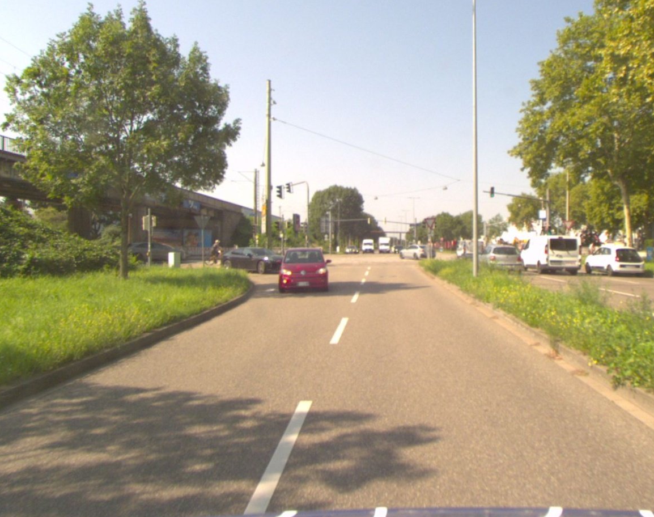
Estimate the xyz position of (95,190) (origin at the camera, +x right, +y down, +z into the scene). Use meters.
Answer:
(-6.84, -2.06, 16.47)

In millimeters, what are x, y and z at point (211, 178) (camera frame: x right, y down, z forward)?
(-3397, -2448, 16217)

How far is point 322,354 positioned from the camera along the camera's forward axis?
7912mm

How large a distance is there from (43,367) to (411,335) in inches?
215

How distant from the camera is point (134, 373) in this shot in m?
7.40

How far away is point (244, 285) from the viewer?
58.2 feet

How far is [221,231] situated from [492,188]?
41.5 metres

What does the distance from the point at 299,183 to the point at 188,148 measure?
25.1m

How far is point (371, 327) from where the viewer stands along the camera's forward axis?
10.2m

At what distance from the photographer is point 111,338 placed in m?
7.93

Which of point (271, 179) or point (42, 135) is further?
point (271, 179)

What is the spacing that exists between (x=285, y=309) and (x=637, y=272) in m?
18.5

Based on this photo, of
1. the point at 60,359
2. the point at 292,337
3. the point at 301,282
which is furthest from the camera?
the point at 301,282

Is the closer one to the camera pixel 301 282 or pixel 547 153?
pixel 301 282

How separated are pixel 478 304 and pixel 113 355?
784 cm

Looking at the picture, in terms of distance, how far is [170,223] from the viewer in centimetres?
6746

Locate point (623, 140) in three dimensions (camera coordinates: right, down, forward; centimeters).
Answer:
(1933, -759, 3133)

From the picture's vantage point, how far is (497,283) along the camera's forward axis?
1364cm

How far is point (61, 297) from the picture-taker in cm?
1303

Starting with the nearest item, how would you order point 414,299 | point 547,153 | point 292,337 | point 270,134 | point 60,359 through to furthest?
point 60,359 < point 292,337 < point 414,299 < point 547,153 < point 270,134

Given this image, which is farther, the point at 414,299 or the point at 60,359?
the point at 414,299

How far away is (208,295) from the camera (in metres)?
14.2

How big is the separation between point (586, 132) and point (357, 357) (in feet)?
84.0
